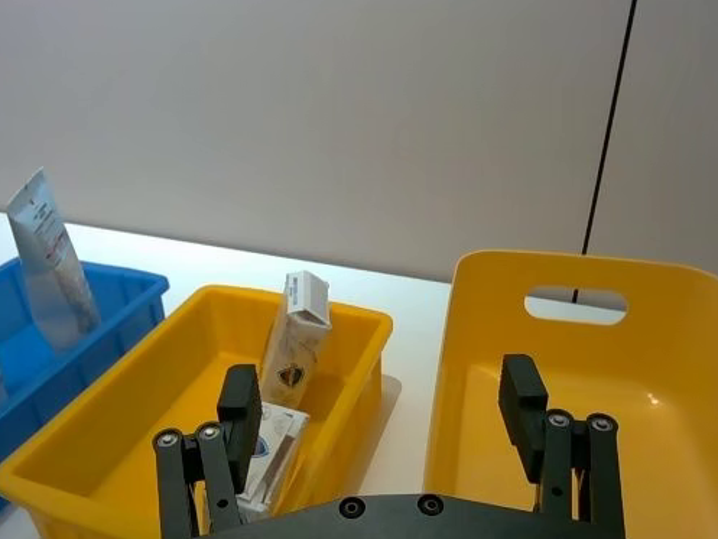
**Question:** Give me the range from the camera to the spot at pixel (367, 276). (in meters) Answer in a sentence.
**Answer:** From where the picture was taken, the spot at pixel (367, 276) is about 0.660 m away.

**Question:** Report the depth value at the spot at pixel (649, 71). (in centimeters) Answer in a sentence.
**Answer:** The depth of the spot at pixel (649, 71) is 49.4 cm.

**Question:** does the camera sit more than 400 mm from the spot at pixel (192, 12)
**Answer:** yes

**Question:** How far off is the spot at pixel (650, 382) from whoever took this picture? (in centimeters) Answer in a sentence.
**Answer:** The spot at pixel (650, 382) sits 47.7 cm from the camera.

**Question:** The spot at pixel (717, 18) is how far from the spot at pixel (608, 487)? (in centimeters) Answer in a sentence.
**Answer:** The spot at pixel (717, 18) lies at a distance from the spot at pixel (608, 487) of about 46.6 cm.

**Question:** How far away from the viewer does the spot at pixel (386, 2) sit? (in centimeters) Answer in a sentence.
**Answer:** Relative to the camera, the spot at pixel (386, 2) sits at a depth of 53.9 cm.

